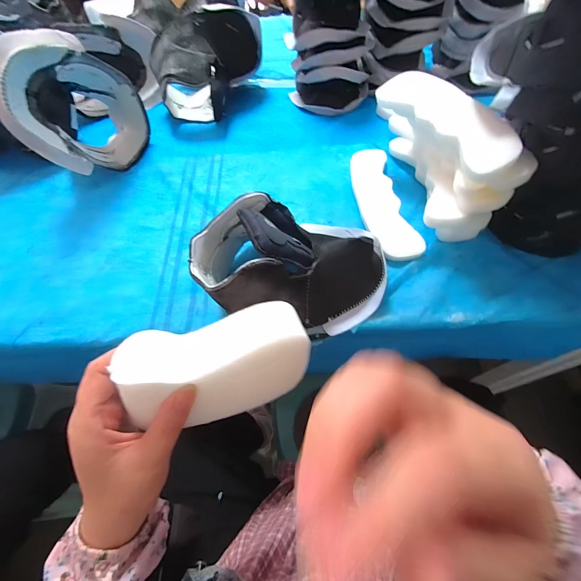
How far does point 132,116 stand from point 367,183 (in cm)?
50.2

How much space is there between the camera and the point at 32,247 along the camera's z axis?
531 mm

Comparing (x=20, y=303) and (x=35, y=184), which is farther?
(x=35, y=184)

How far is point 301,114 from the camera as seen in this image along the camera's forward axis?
0.684 m

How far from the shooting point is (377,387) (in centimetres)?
10.0

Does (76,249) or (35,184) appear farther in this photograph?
(35,184)

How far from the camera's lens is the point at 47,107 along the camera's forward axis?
1.569 feet

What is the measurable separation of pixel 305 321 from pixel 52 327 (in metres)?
0.376

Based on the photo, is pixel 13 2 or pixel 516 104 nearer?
pixel 516 104

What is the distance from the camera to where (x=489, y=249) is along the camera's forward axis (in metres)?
0.466

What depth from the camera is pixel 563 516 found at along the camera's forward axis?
0.147 m

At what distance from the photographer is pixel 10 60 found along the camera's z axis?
1.302ft

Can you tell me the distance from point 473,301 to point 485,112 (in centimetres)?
26.4

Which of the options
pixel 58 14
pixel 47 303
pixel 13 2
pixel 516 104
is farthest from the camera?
pixel 58 14

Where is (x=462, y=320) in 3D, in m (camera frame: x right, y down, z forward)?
(0.249, 0.043, 0.420)

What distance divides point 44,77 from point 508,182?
70.5cm

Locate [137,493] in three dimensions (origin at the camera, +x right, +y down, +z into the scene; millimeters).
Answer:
(-100, 132, 192)

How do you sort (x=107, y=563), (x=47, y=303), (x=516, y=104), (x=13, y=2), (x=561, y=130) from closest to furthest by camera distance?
(x=107, y=563), (x=561, y=130), (x=516, y=104), (x=47, y=303), (x=13, y=2)

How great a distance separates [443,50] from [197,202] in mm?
709

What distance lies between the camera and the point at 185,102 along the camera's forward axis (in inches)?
27.38

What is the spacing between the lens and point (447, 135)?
407mm

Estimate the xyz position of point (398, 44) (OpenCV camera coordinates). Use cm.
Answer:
(24.1, -54.5, 63.7)

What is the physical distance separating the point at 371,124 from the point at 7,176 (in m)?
0.795
